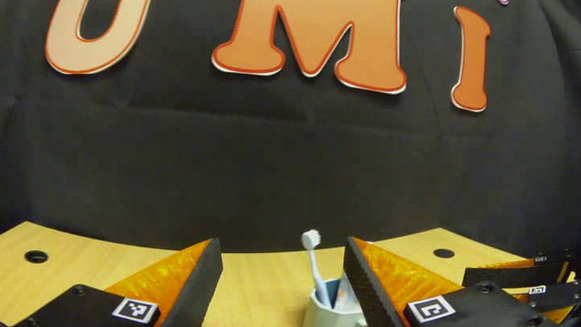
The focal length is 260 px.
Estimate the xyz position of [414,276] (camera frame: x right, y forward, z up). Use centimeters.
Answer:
(5.8, 10.0, -6.2)

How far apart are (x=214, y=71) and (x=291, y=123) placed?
17.5 centimetres

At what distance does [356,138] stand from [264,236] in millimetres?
305

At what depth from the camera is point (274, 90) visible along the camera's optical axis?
43.9 centimetres

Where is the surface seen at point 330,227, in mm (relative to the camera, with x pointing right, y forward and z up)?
(92, 562, -166)

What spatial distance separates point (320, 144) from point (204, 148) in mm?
220

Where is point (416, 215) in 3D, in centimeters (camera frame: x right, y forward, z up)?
(34.7, 63.6, -16.9)

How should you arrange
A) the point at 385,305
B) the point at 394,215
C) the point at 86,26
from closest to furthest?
the point at 385,305
the point at 86,26
the point at 394,215

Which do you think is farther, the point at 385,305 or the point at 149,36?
the point at 149,36

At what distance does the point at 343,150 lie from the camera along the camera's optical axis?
0.512 m

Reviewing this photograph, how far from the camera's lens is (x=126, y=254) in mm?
421

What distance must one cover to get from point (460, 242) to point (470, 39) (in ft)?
2.249

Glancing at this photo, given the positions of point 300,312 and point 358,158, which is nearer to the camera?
point 300,312

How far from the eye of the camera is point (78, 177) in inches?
15.05

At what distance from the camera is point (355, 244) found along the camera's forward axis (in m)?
0.139

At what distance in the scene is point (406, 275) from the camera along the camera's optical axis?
10.2 centimetres

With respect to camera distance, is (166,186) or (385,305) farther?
(166,186)

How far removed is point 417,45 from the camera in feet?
1.584

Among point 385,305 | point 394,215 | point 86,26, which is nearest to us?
point 385,305

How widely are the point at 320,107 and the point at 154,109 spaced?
12.10 inches

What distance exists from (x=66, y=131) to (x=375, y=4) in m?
0.703

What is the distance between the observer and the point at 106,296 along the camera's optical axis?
0.215 feet

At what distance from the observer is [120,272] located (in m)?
0.357
